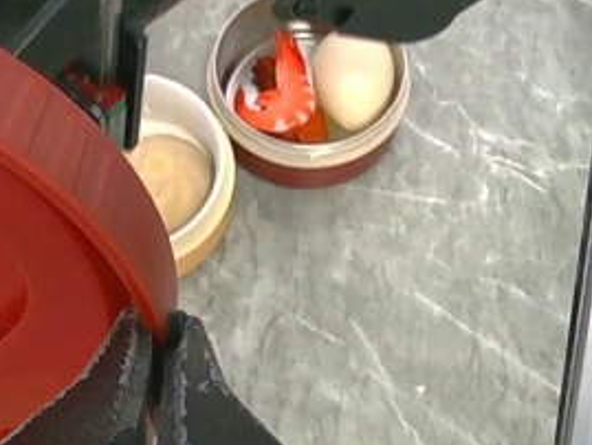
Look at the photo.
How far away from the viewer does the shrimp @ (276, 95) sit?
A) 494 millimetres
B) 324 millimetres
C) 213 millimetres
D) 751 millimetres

A

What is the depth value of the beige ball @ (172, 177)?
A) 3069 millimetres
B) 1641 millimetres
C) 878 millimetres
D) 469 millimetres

D

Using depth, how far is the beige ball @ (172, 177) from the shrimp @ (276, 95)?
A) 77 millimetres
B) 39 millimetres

A

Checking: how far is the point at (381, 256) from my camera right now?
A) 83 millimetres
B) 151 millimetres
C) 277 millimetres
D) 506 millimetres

D

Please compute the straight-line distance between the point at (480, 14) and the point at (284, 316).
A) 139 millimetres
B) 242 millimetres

B

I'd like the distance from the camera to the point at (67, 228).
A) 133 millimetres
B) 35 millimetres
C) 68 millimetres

A

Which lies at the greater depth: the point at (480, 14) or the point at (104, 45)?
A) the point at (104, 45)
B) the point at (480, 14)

B

